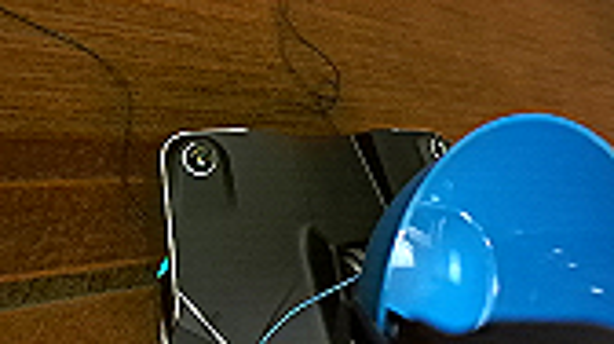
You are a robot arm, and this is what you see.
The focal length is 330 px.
| measured distance the blue bowl seen at (517, 228) to the spot at (513, 93) | 162 centimeters |
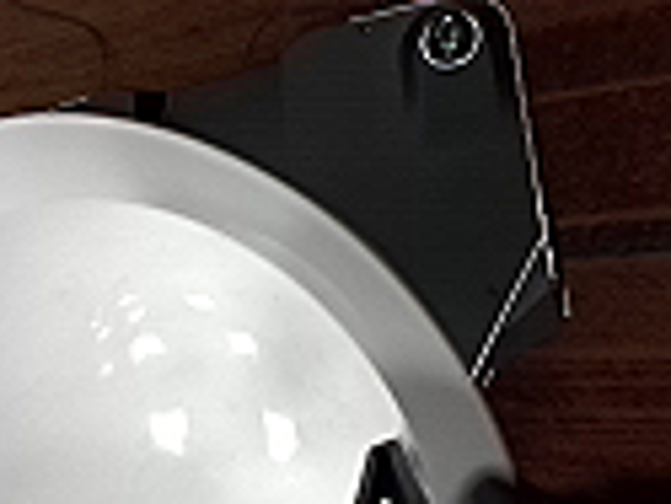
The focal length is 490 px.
| measured distance the spot at (244, 227) to the spot at (335, 286) | 3 centimeters |
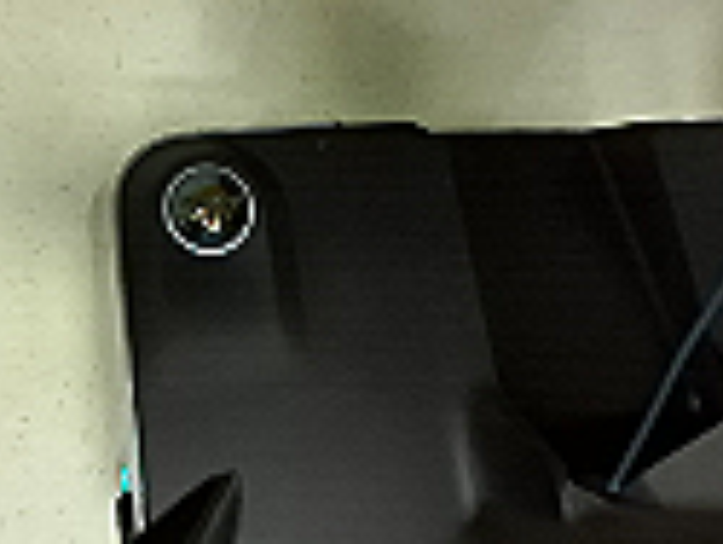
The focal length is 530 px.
| measured distance the spot at (563, 124) to the spot at (615, 240) | 40 centimeters |
